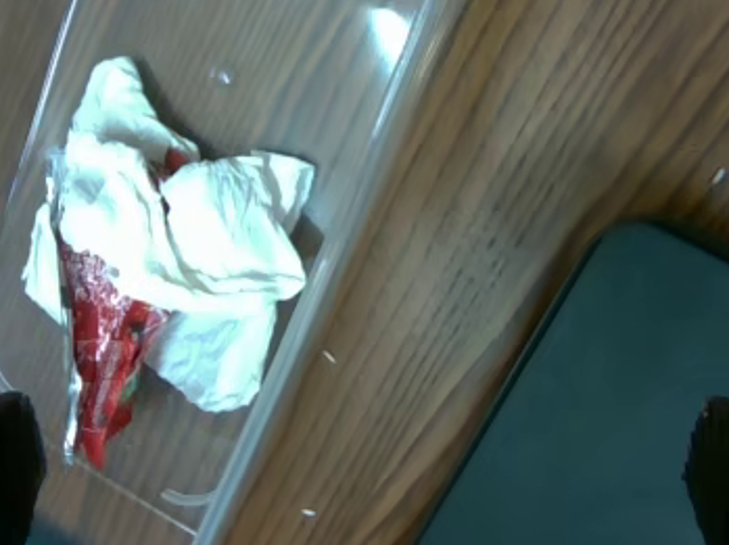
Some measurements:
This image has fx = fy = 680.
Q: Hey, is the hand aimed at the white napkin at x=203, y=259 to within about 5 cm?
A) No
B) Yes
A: A
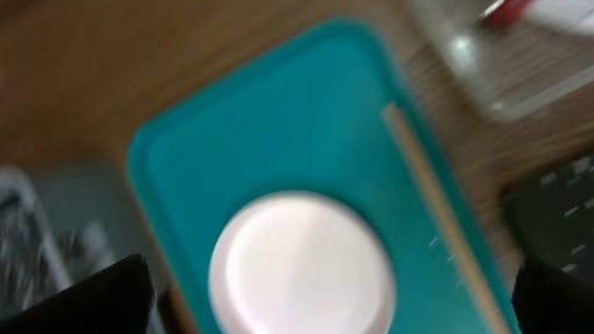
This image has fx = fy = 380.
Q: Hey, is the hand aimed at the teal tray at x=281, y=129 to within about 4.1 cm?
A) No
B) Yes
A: A
